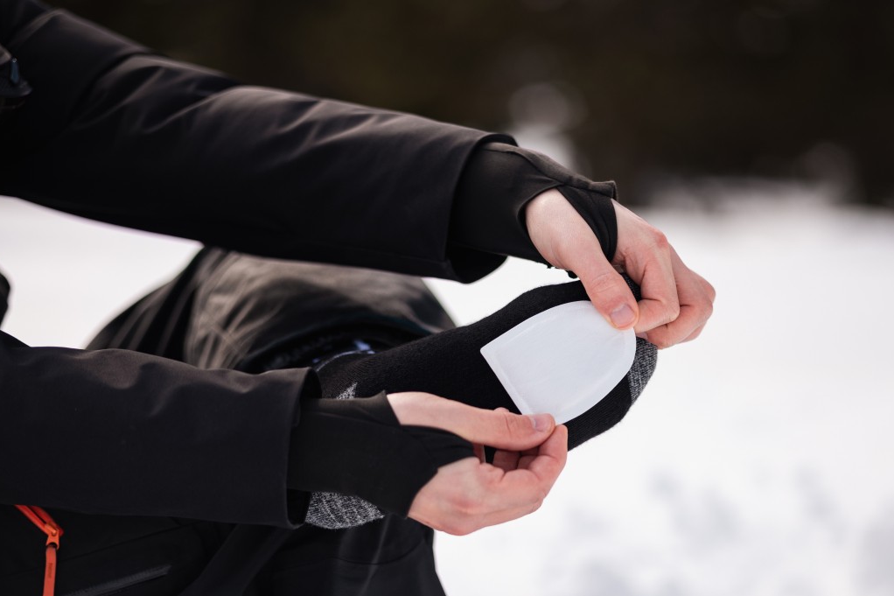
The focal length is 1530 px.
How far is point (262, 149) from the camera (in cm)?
100.8
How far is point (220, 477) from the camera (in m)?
0.787
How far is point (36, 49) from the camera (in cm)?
105.4
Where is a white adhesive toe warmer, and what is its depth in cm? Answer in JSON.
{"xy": [561, 360], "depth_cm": 86.7}
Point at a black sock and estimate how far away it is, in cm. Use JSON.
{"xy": [471, 370], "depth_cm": 86.6}
